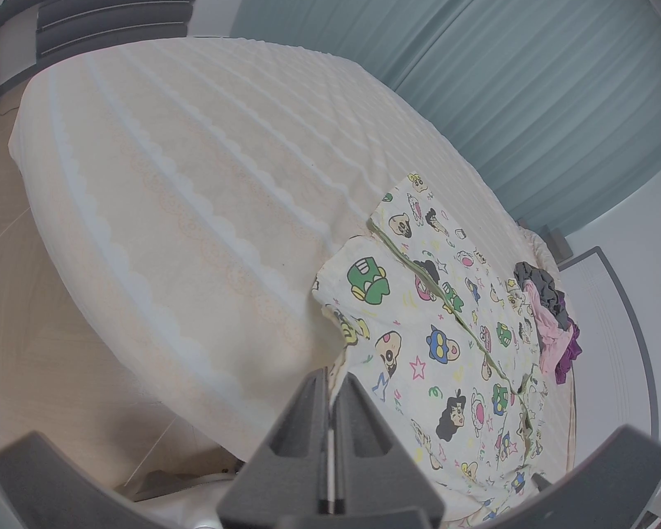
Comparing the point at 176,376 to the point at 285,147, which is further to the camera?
the point at 285,147

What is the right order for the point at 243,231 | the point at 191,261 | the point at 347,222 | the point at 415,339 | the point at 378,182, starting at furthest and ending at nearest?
1. the point at 378,182
2. the point at 347,222
3. the point at 415,339
4. the point at 243,231
5. the point at 191,261

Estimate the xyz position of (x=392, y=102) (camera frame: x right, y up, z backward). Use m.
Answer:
(0.271, 0.705, -0.772)

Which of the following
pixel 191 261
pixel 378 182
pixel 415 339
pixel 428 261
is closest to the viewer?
pixel 191 261

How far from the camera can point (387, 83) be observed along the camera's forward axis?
1.140 m

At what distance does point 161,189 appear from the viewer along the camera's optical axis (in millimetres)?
144

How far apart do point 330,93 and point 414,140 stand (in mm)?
303

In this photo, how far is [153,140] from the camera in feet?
0.516

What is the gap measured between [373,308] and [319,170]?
18.4cm

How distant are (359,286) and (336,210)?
3.75 inches

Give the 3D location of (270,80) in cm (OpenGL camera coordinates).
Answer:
(-11.9, 36.7, -33.6)

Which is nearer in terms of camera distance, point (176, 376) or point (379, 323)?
point (176, 376)

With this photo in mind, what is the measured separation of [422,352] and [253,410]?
16.1cm

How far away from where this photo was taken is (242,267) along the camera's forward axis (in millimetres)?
153

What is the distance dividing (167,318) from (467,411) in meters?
0.318

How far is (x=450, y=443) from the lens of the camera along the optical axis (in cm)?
16.1

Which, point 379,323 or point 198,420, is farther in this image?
point 379,323

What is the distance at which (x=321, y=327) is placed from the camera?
0.539 feet

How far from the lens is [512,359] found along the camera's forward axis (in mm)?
308

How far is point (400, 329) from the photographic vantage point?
191 mm

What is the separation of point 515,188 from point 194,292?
72.85 inches

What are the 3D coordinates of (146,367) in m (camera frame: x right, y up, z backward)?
(-0.126, -0.071, -0.108)

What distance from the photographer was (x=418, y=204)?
0.353 metres
